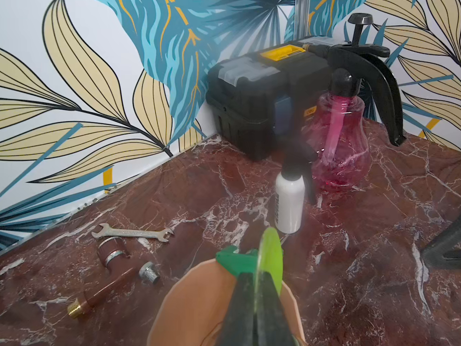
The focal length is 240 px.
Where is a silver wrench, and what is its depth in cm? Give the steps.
Location: (159, 234)
Opposite edges: (100, 230), (168, 234)
Size in pixels = √((168 − 100)² + (234 − 230)²) = 68 px
True size ≈ 12.7 cm
Depth = focal length × true size ÷ size in pixels = 240 × 12.7 ÷ 68 = 44.8 cm
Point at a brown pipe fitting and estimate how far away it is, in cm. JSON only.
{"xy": [112, 253], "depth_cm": 36.6}
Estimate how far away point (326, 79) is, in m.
0.59
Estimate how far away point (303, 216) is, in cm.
44.6
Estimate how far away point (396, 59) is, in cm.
64.5
